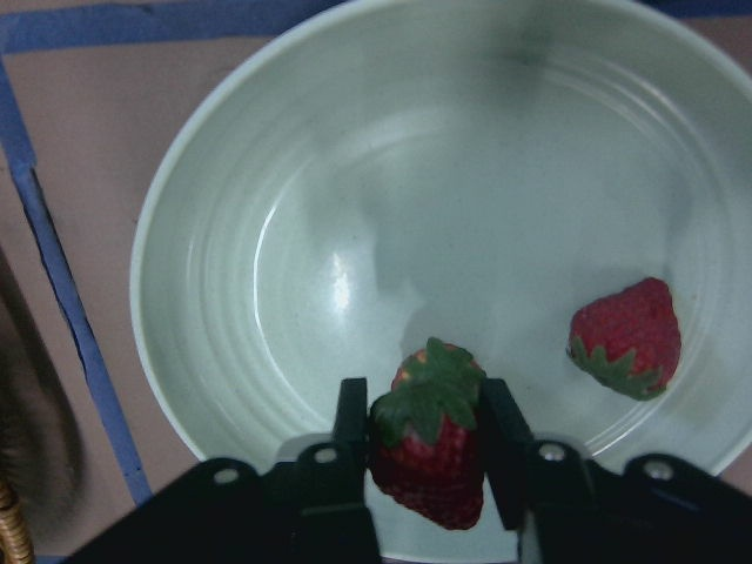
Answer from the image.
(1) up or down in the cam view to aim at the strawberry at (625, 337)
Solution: up
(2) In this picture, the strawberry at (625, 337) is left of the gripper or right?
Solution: right
